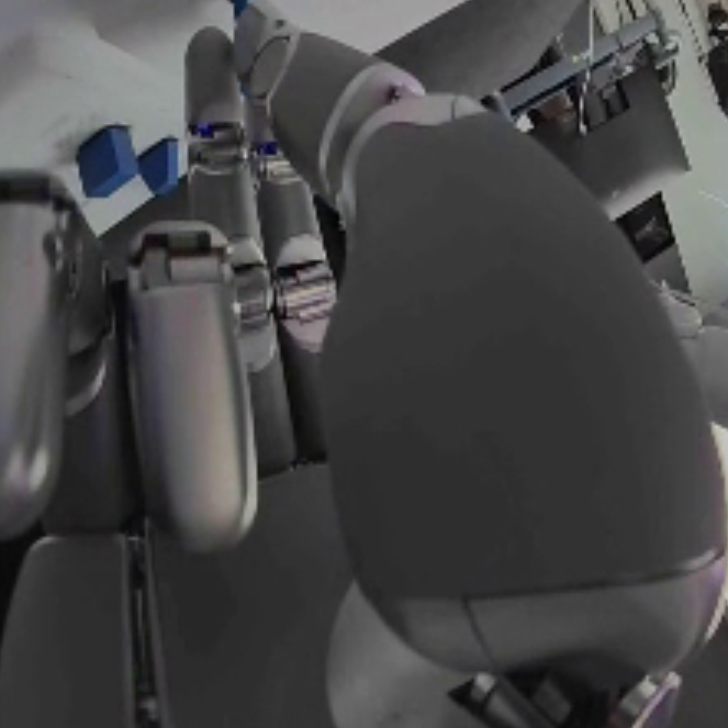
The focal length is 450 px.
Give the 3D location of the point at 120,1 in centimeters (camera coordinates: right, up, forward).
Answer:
(-7.0, 7.5, 9.3)

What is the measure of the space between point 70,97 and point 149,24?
3.9cm

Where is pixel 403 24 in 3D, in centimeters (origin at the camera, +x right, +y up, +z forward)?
(2.2, 14.7, 21.0)

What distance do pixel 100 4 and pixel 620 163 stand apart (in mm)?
1511

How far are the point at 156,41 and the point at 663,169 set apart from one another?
156.5 cm

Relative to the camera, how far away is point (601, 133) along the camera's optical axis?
4.013 feet

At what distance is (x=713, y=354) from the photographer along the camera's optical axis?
1.373 feet

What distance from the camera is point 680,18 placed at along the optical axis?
205.1 cm

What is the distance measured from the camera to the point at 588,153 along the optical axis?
124.6 centimetres

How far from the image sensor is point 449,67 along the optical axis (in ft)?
1.16

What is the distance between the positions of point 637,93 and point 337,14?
1.47 m

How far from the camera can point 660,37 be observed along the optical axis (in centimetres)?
109.3

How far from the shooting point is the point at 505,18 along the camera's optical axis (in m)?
0.29

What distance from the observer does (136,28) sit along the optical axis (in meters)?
0.10

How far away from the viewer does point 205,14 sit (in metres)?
0.12

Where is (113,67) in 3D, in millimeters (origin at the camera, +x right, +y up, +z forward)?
(-85, 74, 119)
